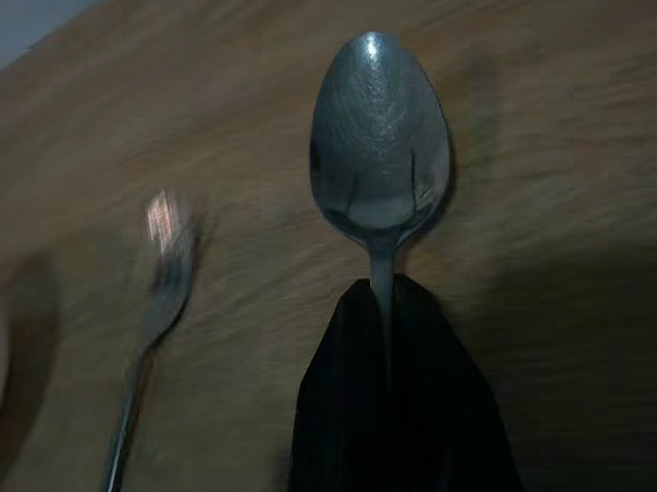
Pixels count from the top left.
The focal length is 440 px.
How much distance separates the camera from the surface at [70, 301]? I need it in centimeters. 18.6 centimeters
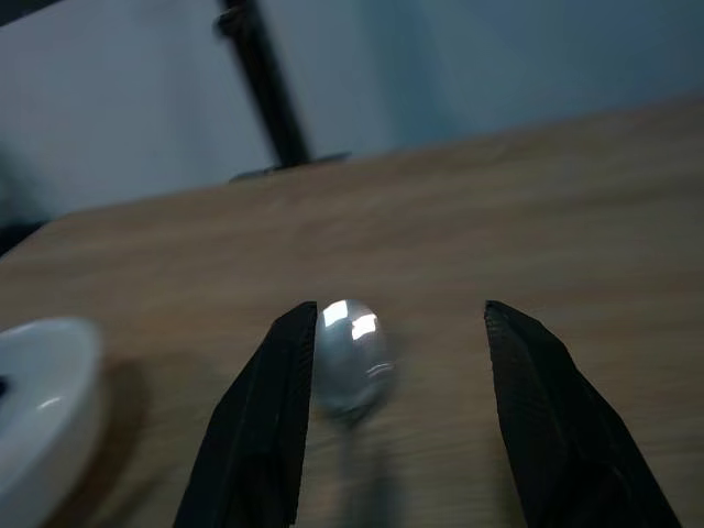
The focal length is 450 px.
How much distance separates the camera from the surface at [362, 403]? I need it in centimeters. 20.5 centimeters
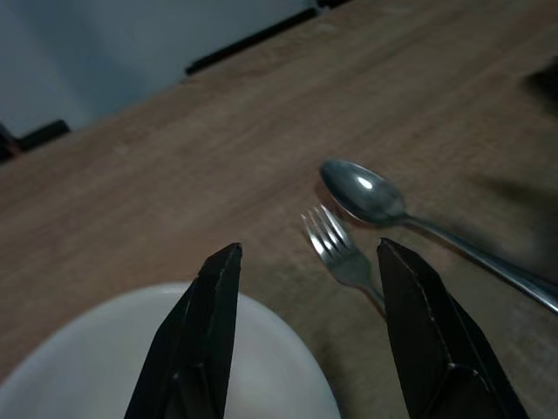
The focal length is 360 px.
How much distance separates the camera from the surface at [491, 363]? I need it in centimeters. 6.5 centimeters
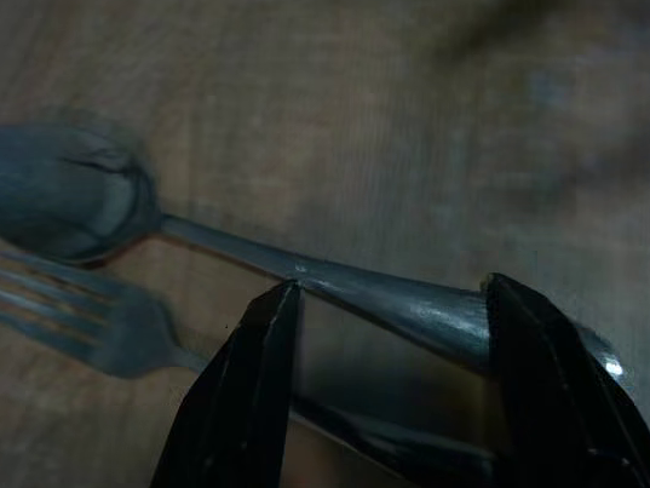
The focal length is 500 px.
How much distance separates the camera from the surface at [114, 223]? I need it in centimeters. 14.0 centimeters
